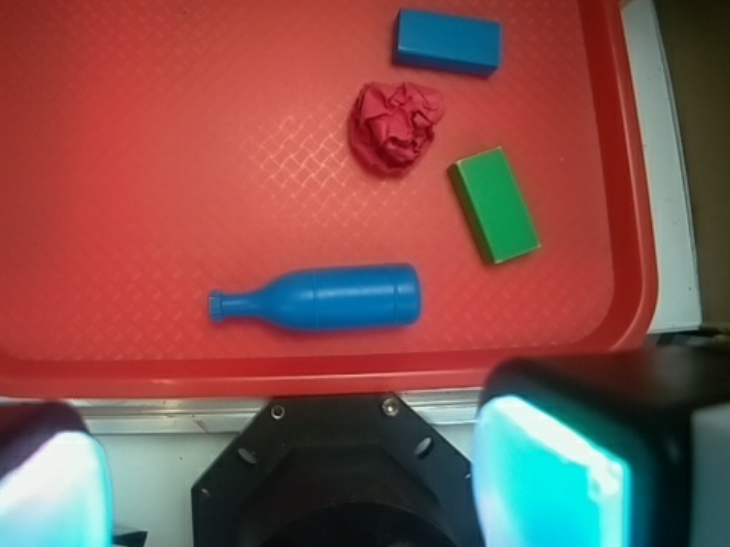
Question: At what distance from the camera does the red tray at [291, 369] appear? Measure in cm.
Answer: 27.3 cm.

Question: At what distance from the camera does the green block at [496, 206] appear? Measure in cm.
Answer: 27.9 cm.

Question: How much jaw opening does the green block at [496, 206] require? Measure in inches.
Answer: 1.3 in.

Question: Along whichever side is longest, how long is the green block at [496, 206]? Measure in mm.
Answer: 61 mm.

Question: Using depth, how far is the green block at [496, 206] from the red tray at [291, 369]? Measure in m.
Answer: 0.145 m.

